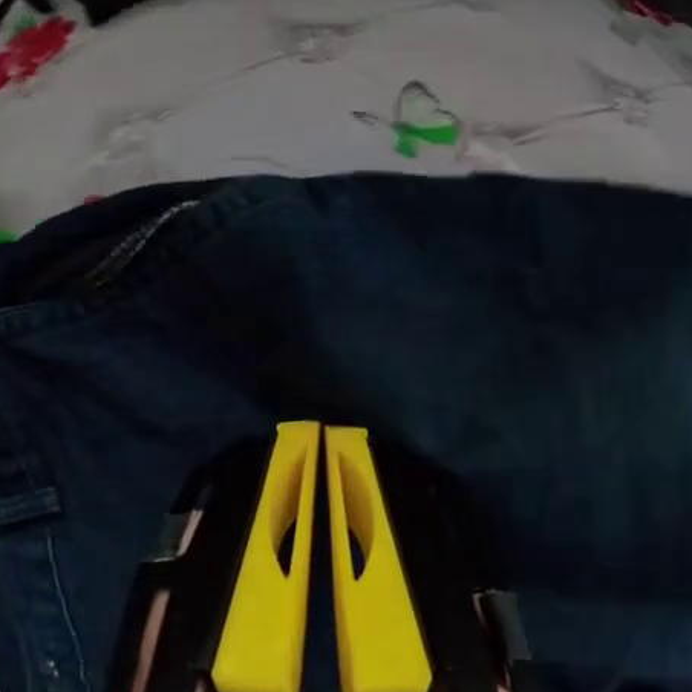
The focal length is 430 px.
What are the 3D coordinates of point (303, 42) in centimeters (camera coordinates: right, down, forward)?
(-2.4, -18.8, 23.3)

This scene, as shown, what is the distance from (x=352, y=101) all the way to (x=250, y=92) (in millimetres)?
58

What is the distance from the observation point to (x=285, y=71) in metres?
0.23

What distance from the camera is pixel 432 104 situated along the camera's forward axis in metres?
0.22

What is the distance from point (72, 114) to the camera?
0.23 metres

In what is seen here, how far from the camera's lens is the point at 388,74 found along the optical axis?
22.7 centimetres

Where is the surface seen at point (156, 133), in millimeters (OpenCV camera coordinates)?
(-104, -124, 220)

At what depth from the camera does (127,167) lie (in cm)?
21.6

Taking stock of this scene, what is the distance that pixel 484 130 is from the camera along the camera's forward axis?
220 mm

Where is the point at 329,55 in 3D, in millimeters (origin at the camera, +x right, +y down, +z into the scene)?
(-8, -174, 230)

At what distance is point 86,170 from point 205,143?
0.07 meters

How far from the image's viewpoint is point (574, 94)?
0.23 metres

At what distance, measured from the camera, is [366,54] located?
0.23m

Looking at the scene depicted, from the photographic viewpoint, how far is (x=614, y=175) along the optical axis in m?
0.22

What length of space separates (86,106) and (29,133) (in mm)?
45

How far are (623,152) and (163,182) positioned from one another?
0.26 metres
